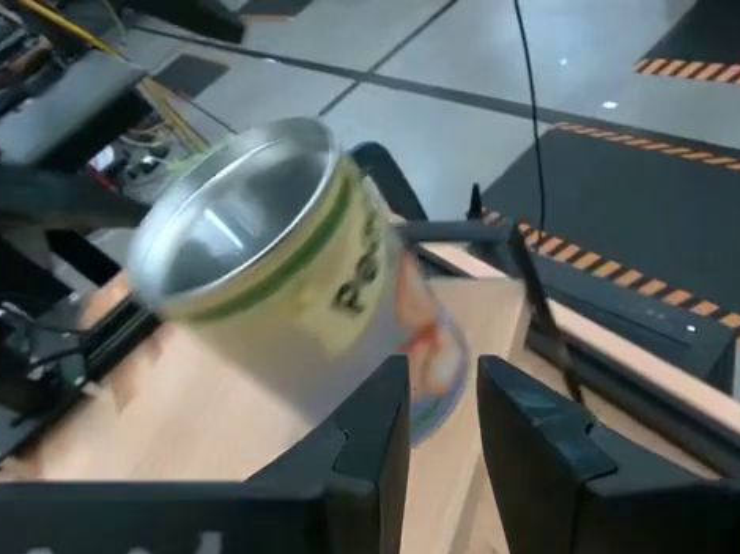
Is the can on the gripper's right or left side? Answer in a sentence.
I'm going with left.

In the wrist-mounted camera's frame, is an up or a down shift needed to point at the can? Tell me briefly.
In the picture, up.

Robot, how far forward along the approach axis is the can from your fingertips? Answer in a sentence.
The can is 1.6 cm ahead.

